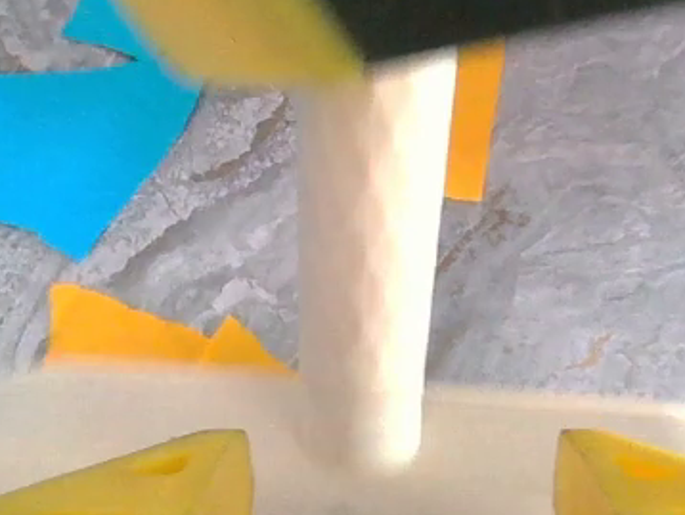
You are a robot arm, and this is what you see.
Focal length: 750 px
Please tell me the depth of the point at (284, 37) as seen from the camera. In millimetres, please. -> 65mm
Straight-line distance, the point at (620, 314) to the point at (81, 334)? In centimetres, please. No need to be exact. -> 16cm
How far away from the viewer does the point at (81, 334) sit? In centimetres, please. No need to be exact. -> 23cm
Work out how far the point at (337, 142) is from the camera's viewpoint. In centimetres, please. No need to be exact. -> 8cm
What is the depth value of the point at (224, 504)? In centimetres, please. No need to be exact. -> 9cm
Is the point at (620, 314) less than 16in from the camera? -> yep
